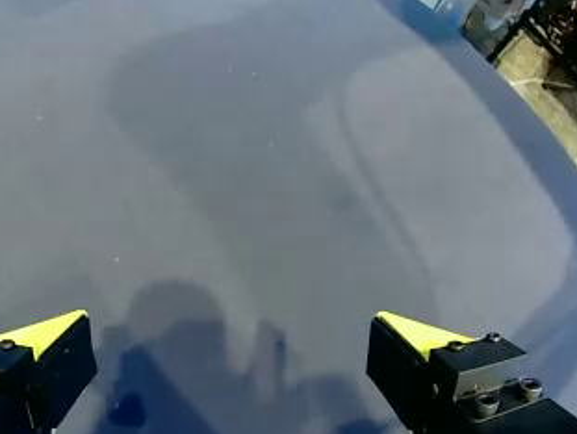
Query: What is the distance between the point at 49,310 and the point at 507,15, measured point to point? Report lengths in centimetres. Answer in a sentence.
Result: The 3D distance between the point at 49,310 and the point at 507,15 comes to 177.5 cm.
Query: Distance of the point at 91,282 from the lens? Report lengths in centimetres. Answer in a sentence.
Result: The camera is separated from the point at 91,282 by 25.5 cm.
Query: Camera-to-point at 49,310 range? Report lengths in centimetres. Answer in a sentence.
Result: The distance from the camera to the point at 49,310 comes out to 24.0 cm.
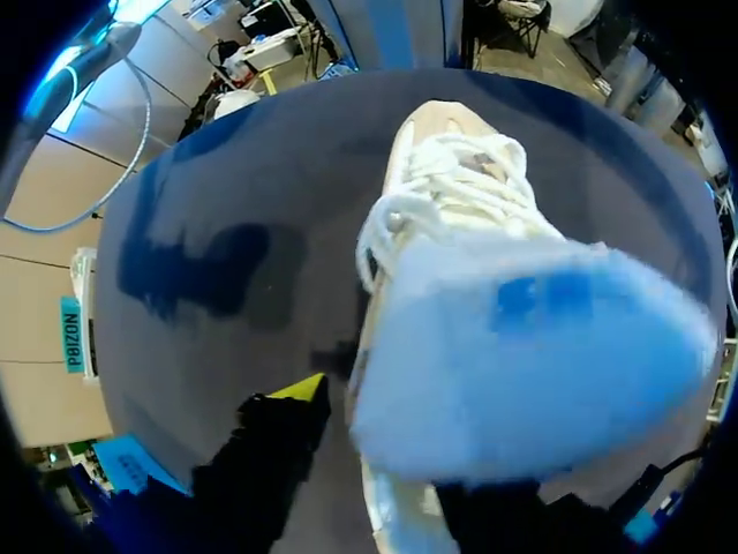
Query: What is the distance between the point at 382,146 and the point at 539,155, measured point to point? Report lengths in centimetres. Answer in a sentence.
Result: The 3D distance between the point at 382,146 and the point at 539,155 comes to 14.5 cm.
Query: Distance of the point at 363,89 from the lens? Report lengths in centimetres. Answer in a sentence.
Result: The camera is separated from the point at 363,89 by 20.2 cm.
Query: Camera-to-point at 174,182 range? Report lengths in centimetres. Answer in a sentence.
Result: The distance from the camera to the point at 174,182 comes out to 26.8 cm.
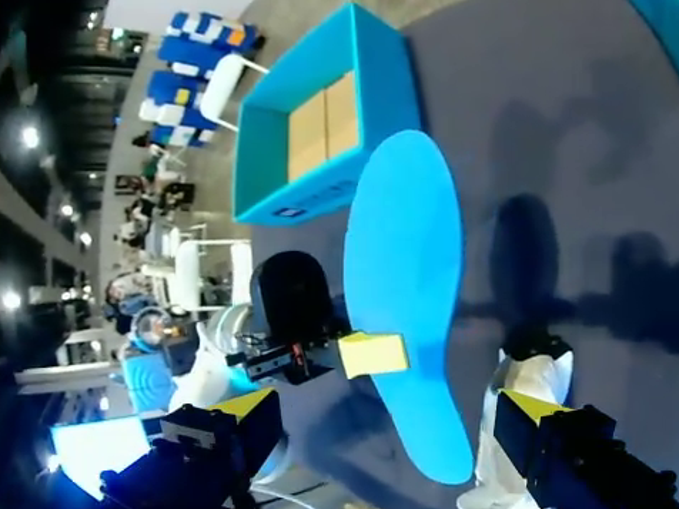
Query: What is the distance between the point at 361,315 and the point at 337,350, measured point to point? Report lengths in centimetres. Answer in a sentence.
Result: The 3D distance between the point at 361,315 and the point at 337,350 comes to 2.8 cm.
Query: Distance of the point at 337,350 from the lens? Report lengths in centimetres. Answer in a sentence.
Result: The camera is separated from the point at 337,350 by 18.4 cm.
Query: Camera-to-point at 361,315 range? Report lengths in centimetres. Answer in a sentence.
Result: The distance from the camera to the point at 361,315 comes out to 19.3 cm.
